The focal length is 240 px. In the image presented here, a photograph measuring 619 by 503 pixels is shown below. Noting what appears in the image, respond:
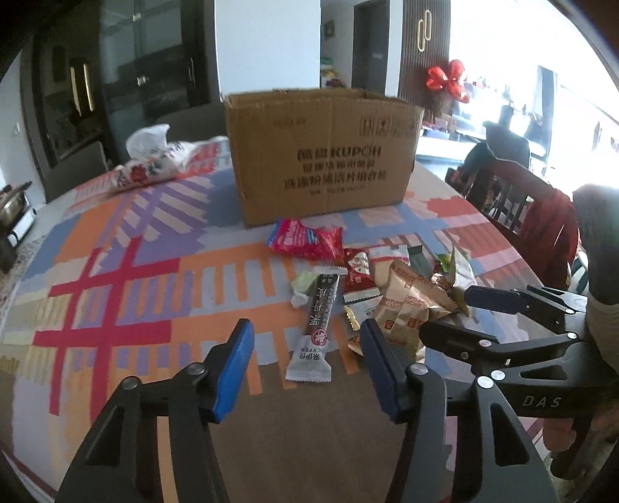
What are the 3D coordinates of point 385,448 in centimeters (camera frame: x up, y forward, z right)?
(-13.1, 12.3, 5.6)

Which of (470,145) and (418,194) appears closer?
(418,194)

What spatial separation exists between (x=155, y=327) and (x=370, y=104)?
312 mm

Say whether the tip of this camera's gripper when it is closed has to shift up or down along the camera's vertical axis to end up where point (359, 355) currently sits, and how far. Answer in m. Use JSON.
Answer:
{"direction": "down", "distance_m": 0.039}

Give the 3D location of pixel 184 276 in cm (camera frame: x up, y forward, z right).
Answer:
(-1.4, 23.3, -13.1)

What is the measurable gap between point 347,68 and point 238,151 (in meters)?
3.742

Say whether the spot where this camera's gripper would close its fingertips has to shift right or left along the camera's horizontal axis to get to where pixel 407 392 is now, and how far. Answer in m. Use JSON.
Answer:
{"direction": "right", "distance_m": 0.034}

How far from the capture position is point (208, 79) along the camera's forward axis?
0.945 m

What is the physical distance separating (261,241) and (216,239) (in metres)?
0.058

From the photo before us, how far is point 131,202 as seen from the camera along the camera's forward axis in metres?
0.357

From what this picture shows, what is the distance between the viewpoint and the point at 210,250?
0.261m

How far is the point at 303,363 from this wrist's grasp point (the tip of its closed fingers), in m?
0.052

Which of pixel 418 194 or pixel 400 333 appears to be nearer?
pixel 400 333

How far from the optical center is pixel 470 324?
0.189 metres

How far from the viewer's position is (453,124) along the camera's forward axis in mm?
1944

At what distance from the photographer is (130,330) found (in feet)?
0.599

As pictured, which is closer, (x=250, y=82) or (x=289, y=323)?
(x=289, y=323)

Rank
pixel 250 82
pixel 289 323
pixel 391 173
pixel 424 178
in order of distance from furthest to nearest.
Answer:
pixel 250 82 > pixel 424 178 > pixel 391 173 > pixel 289 323

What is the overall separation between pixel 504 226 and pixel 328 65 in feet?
13.235

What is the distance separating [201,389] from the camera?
6.8 centimetres

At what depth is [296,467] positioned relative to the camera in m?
0.117

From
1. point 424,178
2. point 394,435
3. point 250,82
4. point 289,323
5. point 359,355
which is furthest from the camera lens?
point 250,82

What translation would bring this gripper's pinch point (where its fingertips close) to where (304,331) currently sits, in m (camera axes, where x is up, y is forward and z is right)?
(-0.019, 0.051, -0.001)

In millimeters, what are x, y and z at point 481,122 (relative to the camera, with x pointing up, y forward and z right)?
(1990, 2228, 2464)

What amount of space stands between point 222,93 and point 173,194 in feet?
3.628

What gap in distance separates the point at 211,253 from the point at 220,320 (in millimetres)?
92

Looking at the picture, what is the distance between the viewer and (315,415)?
144mm
